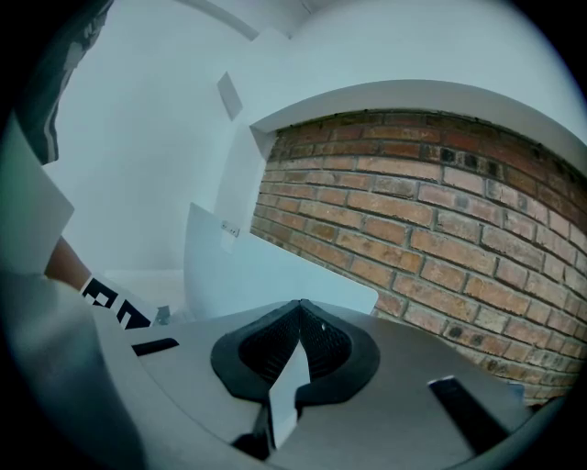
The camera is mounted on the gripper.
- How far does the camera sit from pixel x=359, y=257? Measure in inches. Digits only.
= 14.1
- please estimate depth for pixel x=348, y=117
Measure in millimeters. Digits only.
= 398
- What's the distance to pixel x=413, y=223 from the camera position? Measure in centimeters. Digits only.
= 27.8
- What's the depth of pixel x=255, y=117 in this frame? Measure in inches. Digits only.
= 20.2
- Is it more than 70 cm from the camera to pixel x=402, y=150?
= no
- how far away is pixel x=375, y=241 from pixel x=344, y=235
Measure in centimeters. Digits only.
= 9.1
